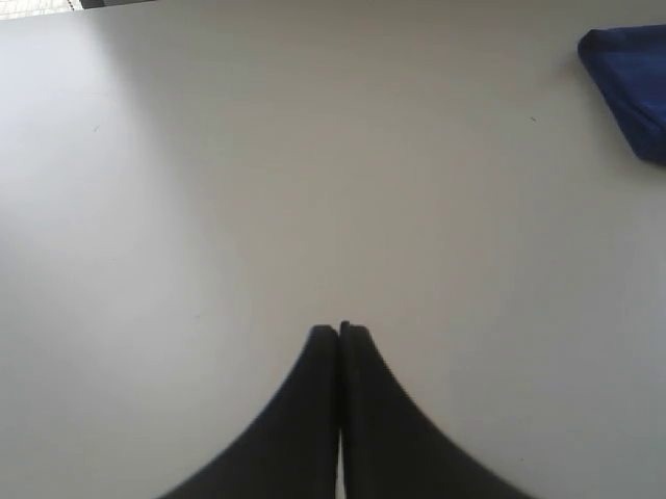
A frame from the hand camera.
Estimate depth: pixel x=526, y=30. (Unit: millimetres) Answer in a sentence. It's about 490 millimetres away.
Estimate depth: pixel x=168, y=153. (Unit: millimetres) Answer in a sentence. It's about 396 millimetres away.
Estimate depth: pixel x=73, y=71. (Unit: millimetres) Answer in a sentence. It's about 529 millimetres away.
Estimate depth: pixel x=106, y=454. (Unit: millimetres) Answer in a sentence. It's about 222 millimetres away.
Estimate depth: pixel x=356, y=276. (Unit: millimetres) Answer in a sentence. It's about 285 millimetres away.
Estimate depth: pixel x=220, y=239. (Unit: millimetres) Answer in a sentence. It's about 318 millimetres away.
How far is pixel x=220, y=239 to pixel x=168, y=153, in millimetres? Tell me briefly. About 116 millimetres, straight-line.
